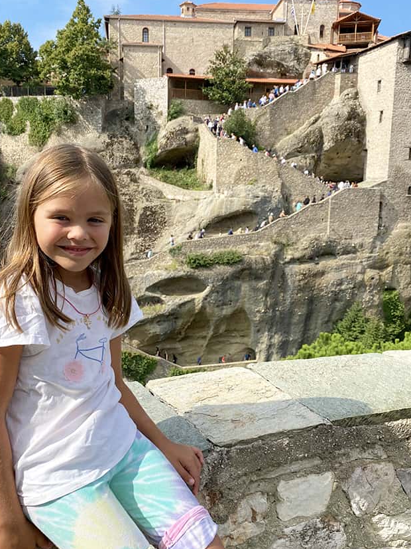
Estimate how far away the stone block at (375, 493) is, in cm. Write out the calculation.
Edge pixels: (347, 496), (398, 478)
Actual size ≈ 24.5 cm
Size in pixels = √((398 − 347)² + (496 − 478)²) = 54 px
Focal length ≈ 490 px
Depth = focal length × actual size / size in pixels = 490 × 24.5 / 54 = 222.3 cm
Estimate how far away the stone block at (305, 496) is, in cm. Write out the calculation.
Edge pixels: (277, 488), (333, 488)
Actual size ≈ 24.3 cm
Size in pixels = 333 − 277 = 56 px
Depth = focal length × actual size / size in pixels = 490 × 24.3 / 56 = 212.6 cm
